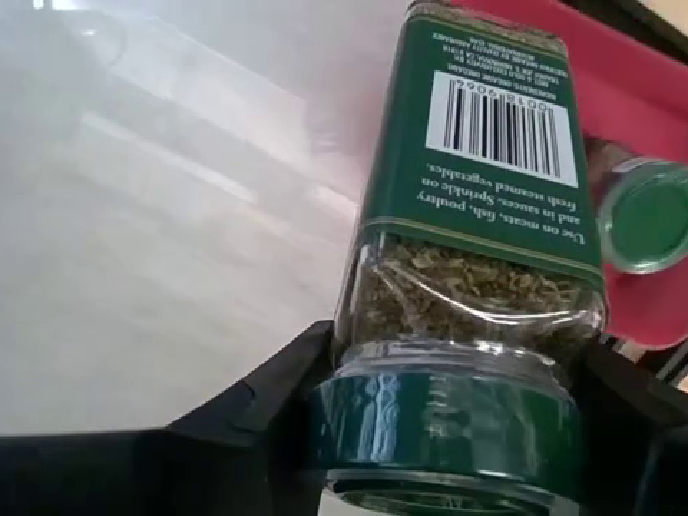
Along the viewing direction, how far away is point <220, 251>?
A: 187 millimetres B: 306 millimetres
B
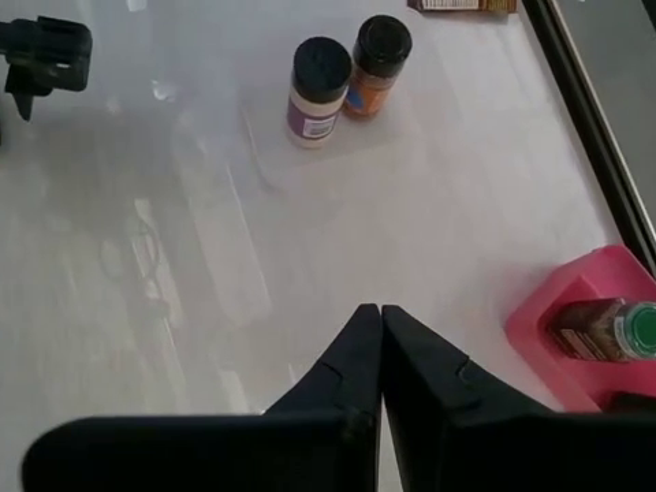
Along the viewing direction, how far away is point <202, 293>?
A: 401 millimetres B: 262 millimetres C: 171 millimetres
A
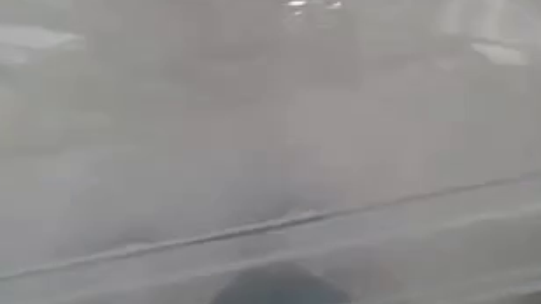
Along the viewing direction, how far away is point <92, 115>?
A: 126 millimetres B: 77 millimetres C: 209 millimetres D: 46 millimetres
C
